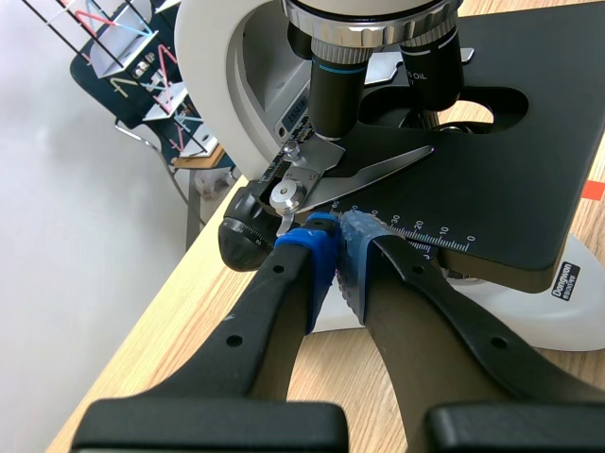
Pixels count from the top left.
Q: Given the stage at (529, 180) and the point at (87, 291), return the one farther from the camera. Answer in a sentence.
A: Comparing how far the stage at (529, 180) and the point at (87, 291) are from the camera, the farther is the point at (87, 291).
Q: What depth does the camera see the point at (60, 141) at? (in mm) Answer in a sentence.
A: In camera coordinates, the point at (60, 141) has a depth of 1138mm.
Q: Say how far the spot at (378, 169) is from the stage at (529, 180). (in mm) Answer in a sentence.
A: Between the spot at (378, 169) and the stage at (529, 180), the distance is 57mm.
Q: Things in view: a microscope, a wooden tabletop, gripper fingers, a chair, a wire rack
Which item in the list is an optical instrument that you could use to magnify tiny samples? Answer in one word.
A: Microscope
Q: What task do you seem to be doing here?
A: I seem to be working the metal slide holder on a microscope with my gripper.
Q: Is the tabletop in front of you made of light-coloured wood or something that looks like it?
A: Yes, the tabletop has a light wood-grain look.
